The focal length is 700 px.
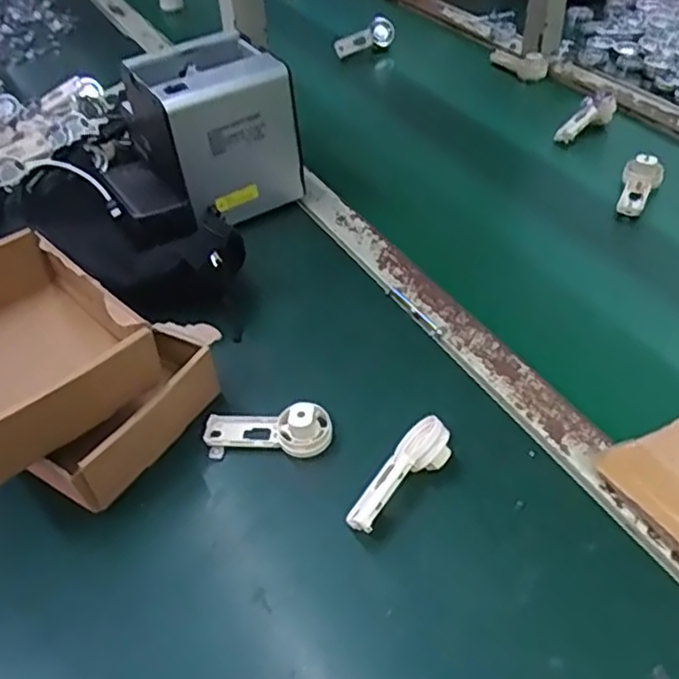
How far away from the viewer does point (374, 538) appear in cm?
45.8

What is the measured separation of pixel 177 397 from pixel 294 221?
0.298 metres

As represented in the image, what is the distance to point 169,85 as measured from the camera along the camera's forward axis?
63.9cm

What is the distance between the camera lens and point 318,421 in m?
0.507

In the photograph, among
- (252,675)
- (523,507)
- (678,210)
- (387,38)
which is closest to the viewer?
(252,675)

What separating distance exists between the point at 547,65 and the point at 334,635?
0.860m

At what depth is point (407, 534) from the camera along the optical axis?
459mm

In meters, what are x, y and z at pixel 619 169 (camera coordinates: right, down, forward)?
(0.317, -0.193, 0.791)

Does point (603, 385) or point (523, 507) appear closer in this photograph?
point (523, 507)

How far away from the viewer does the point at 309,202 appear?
0.754 meters

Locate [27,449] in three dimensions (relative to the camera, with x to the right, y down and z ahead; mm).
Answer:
(-198, 70, 443)

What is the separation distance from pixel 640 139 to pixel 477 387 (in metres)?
0.470

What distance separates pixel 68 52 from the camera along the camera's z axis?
1.286 meters

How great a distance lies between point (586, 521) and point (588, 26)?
89.6 cm

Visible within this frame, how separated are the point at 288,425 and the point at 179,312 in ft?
0.559

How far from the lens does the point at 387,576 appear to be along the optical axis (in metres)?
0.438

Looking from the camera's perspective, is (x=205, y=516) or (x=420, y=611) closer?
(x=420, y=611)

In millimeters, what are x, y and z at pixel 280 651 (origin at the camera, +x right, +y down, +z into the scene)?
(-35, 183, 410)

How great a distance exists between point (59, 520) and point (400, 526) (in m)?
0.248

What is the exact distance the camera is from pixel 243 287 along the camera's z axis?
642mm

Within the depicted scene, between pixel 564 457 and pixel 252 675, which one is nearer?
pixel 252 675

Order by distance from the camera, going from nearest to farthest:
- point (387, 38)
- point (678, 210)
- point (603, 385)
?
point (603, 385), point (678, 210), point (387, 38)

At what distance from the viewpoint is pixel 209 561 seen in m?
0.457
